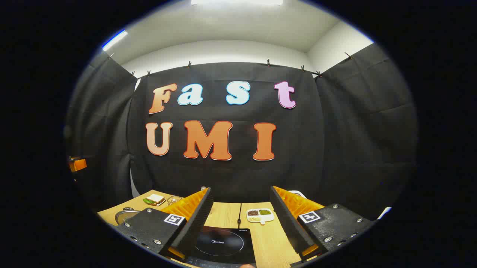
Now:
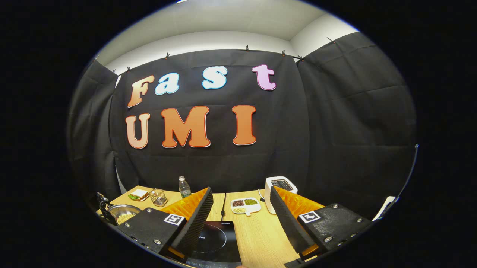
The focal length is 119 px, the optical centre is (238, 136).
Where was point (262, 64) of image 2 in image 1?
[283, 81]
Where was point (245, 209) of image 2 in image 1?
[259, 218]
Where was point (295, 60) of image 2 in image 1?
[313, 76]
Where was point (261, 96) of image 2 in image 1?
[281, 114]
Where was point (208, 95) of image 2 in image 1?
[231, 110]
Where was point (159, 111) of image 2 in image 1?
[182, 122]
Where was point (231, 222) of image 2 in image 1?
[247, 229]
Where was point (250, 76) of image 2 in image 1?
[271, 93]
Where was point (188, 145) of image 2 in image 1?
[210, 157]
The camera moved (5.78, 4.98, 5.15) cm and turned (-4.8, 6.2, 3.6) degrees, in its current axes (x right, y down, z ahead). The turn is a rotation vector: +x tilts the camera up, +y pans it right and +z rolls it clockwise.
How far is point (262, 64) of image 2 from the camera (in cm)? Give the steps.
Match in image 1: (283, 81)
Lens distortion: too large to triangulate
Depth by eye: about 81.9 cm
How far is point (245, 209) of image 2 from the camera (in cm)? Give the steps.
Match in image 1: (259, 218)
Lens distortion: too large to triangulate
Depth by eye: about 49.5 cm
